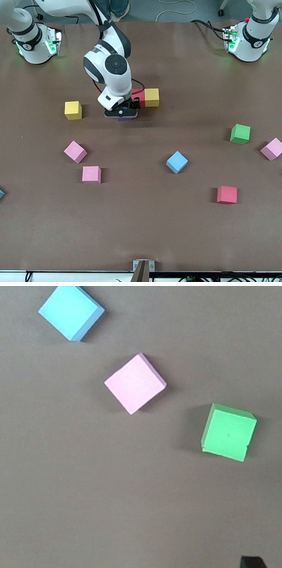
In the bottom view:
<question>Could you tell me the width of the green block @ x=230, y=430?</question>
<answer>0.066 m wide.</answer>
